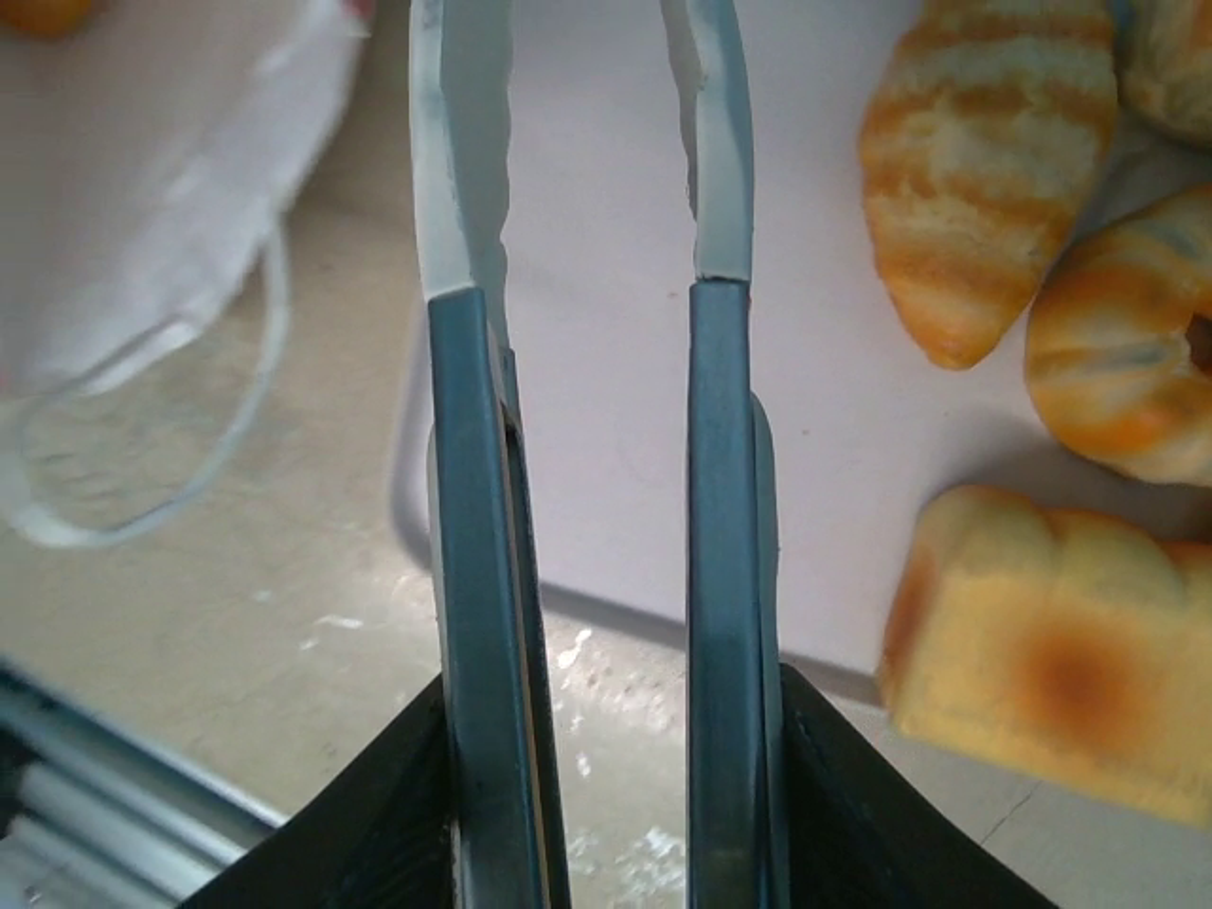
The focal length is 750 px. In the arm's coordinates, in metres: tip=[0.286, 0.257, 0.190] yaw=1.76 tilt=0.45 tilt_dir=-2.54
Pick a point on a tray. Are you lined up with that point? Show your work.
Tray: pixel (834, 436)
Spot straight below the gripper: (617, 703)
Error right in the picture ≈ 0.042 m
Error up in the picture ≈ 0.026 m
Picture right, in the arm's axes = (cos(yaw), sin(yaw)) = (cos(1.76), sin(1.76)) = (-0.188, 0.982)
Picture up, in the arm's axes = (-sin(yaw), cos(yaw)) = (-0.982, -0.188)
Move = error right · picture right + error up · picture up = 0.042 · (-0.188, 0.982) + 0.026 · (-0.982, -0.188) = (-0.033, 0.036) m
New position = tip + move = (0.286, 0.257) + (-0.033, 0.036) = (0.253, 0.293) m
Length of the move = √((-0.033)² + 0.036²) = 0.049 m
Lined up (within 0.02 m)? 0.049 ≥ 0.02, so no
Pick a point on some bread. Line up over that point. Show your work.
Bread: pixel (985, 171)
Spot straight below the gripper: (617, 703)
Error right in the picture ≈ 0.079 m
Error up in the picture ≈ 0.102 m
Picture right, in the arm's axes = (cos(yaw), sin(yaw)) = (cos(1.76), sin(1.76)) = (-0.188, 0.982)
Picture up, in the arm's axes = (-sin(yaw), cos(yaw)) = (-0.982, -0.188)
Move = error right · picture right + error up · picture up = 0.079 · (-0.188, 0.982) + 0.102 · (-0.982, -0.188) = (-0.115, 0.058) m
New position = tip + move = (0.286, 0.257) + (-0.115, 0.058) = (0.171, 0.315) m
Length of the move = √((-0.115)² + 0.058²) = 0.129 m
Lined up already (within 0.02 m)? 0.129 ≥ 0.02, so no
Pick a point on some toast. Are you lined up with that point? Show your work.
Toast: pixel (1051, 654)
Spot straight below the gripper: (617, 703)
Error right in the picture ≈ 0.097 m
Error up in the picture ≈ -0.034 m (as if seen from straight overhead; perspective puts the point's pixel above the landing spot)
Picture right, in the arm's axes = (cos(yaw), sin(yaw)) = (cos(1.76), sin(1.76)) = (-0.188, 0.982)
Picture up, in the arm's axes = (-sin(yaw), cos(yaw)) = (-0.982, -0.188)
Move = error right · picture right + error up · picture up = 0.097 · (-0.188, 0.982) + (-0.034) · (-0.982, -0.188) = (0.015, 0.102) m
New position = tip + move = (0.286, 0.257) + (0.015, 0.102) = (0.301, 0.359) m
Length of the move = √(0.015² + 0.102²) = 0.103 m
Lined up (within 0.02 m)? 0.103 ≥ 0.02, so no
